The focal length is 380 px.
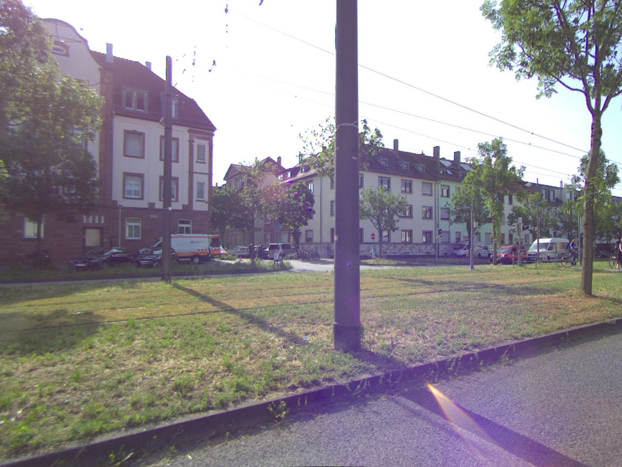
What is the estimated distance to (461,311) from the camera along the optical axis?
713 centimetres

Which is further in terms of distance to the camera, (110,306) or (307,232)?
(307,232)

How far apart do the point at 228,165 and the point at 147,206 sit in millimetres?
45141

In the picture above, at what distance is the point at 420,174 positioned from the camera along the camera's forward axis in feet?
164

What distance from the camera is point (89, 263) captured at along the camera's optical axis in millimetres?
21490

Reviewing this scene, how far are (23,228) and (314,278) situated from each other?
85.8ft

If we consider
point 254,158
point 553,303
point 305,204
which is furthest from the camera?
point 305,204

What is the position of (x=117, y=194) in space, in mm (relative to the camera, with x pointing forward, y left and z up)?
(32572, 15980, 3081)

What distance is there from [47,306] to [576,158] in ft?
125

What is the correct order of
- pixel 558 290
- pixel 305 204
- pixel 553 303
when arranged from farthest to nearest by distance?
pixel 305 204, pixel 558 290, pixel 553 303

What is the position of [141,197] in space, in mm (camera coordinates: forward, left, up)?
(33467, 14382, 2925)

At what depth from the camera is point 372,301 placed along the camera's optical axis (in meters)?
8.60

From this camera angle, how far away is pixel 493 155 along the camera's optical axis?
25.7 meters

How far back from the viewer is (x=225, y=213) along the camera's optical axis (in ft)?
219

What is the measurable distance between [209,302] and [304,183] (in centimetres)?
3589

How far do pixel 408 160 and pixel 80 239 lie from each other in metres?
40.1

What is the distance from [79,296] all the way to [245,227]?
188ft

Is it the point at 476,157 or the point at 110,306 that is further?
the point at 476,157

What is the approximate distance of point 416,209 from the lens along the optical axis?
164 feet

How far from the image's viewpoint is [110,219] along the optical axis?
32.3 metres

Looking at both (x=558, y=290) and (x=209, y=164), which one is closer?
(x=558, y=290)

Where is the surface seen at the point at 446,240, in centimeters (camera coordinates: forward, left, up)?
(5295, -1905, -99)

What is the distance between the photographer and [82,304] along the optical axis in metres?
8.59
